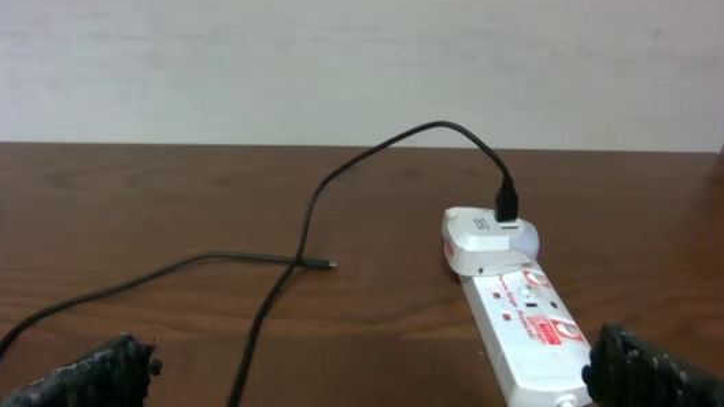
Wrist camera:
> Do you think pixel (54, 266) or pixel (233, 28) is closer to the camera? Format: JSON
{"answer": "pixel (54, 266)"}
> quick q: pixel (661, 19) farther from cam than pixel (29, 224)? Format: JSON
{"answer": true}
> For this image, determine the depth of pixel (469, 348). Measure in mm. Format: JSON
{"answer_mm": 318}
